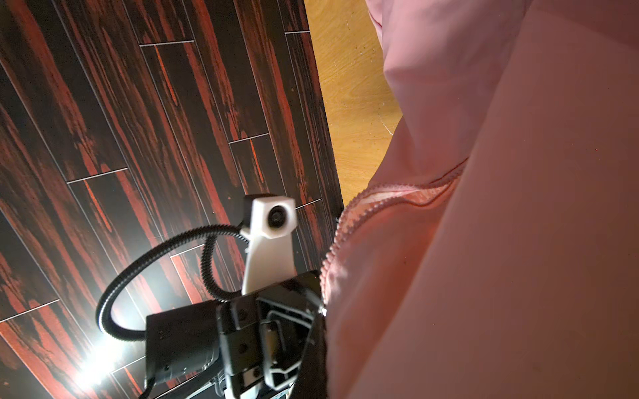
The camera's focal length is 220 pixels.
From the viewpoint of this photo, the zipper teeth at (341, 235) is 10 cm away.
Between the zipper teeth at (341, 235) and the spot at pixel (255, 137), the distance is 59 cm.
The estimated depth of the spot at pixel (100, 83) from the camera is 47 cm.
Along the camera's viewing axis, the spot at pixel (372, 102) is 43 cm out.
Of the two, the spot at pixel (254, 360) and the spot at pixel (259, 12), the farther is the spot at pixel (259, 12).
The distance from the spot at pixel (372, 102) to the spot at pixel (308, 265) is 54 cm.
The depth of the spot at pixel (255, 137) is 62 cm.
The camera is separated from the spot at pixel (308, 265) by 77 cm.
